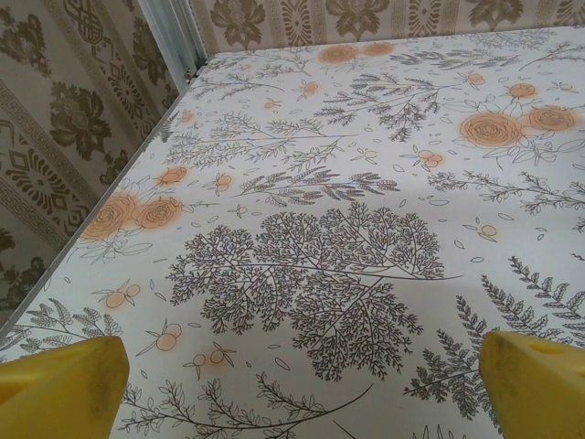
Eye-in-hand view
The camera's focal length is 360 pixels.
Q: Which sits in front relative to the camera, the surface at <115, 256> or the surface at <51, 146>?
[A] the surface at <51, 146>
[B] the surface at <115, 256>
A: [B] the surface at <115, 256>
Q: The surface at <497, 24> and the surface at <127, 423>: which of them is farther from the lens?
[A] the surface at <127, 423>
[B] the surface at <497, 24>
A: [B] the surface at <497, 24>
Q: Has the surface at <113, 163> got more than 20 cm of space between it and the camera?
[A] No
[B] Yes
A: [B] Yes
Q: What depth would a depth sensor at the camera report for the surface at <452, 81>?
[A] 14.1 cm
[B] 62.2 cm
[C] 29.6 cm
[D] 6.7 cm
A: [C] 29.6 cm
Q: what is distance between the surface at <115, 256> and the surface at <497, 24>
[A] 42.6 cm
[B] 268.0 cm
[C] 145.2 cm
[D] 78.6 cm
A: [A] 42.6 cm
Q: Tell me how far into the scene the surface at <411, 230> sits, measured from the camera.
[A] 20.4 cm
[B] 36.1 cm
A: [A] 20.4 cm
